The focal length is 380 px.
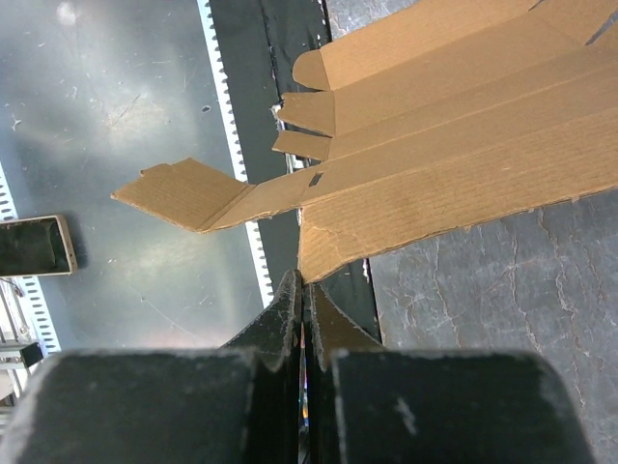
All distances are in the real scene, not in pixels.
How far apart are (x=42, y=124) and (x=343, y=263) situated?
0.517 meters

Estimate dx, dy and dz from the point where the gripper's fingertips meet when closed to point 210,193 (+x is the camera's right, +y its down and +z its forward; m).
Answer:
(-0.053, -0.041, 0.069)

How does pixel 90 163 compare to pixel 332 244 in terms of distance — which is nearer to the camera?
pixel 332 244

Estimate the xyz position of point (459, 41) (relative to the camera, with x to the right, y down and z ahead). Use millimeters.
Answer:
(127, -160, 313)

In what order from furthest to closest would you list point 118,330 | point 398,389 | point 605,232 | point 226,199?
1. point 118,330
2. point 605,232
3. point 226,199
4. point 398,389

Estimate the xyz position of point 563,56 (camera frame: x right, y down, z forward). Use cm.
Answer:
(16.1, -11.0, 23.4)

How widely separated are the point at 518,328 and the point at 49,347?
0.634 metres

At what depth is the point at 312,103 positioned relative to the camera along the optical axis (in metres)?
0.343

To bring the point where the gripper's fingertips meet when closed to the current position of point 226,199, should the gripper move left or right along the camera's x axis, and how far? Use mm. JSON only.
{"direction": "left", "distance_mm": 44}

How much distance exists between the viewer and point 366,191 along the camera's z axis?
153 millimetres

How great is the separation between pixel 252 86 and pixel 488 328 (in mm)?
348

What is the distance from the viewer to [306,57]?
0.363 metres

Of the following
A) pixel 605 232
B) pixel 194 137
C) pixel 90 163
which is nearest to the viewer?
pixel 605 232

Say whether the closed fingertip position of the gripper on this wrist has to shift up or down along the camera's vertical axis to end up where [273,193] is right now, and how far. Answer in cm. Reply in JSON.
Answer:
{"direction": "up", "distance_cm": 3.9}

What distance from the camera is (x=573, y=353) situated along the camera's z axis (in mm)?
368

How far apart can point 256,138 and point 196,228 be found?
0.232 metres

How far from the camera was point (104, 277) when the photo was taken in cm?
50.2

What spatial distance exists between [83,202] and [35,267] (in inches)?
5.12

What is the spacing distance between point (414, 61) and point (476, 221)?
0.262m

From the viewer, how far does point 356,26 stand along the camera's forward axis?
0.356 metres

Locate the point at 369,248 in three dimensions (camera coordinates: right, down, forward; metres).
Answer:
(0.020, 0.005, 0.121)

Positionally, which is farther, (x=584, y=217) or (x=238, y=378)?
(x=584, y=217)

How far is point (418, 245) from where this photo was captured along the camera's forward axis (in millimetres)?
385

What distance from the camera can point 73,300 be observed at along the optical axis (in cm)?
52.7

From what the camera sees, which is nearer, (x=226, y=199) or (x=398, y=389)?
(x=398, y=389)

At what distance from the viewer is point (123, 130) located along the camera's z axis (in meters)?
0.444

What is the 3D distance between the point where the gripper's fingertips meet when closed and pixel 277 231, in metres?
0.272
